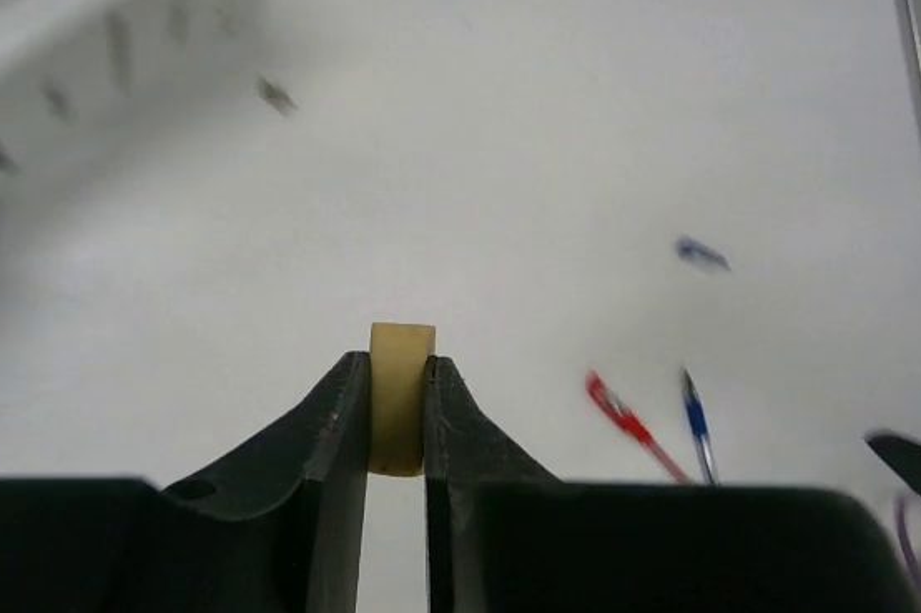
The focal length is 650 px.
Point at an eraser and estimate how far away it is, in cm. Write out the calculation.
Location: (399, 396)
Edges: (391, 476), (404, 324)
Span in the image = √((404 - 391)² + (476 - 324)²) = 153 px
Physical span ≈ 3.2 cm
Distance from the camera = focal length × physical span / span in the image = 650 × 3.2 / 153 = 13.6 cm
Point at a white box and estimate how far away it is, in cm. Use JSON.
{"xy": [60, 68], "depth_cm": 23.2}
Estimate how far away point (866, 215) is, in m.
0.569
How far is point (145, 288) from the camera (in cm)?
33.3
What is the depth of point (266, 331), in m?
0.356
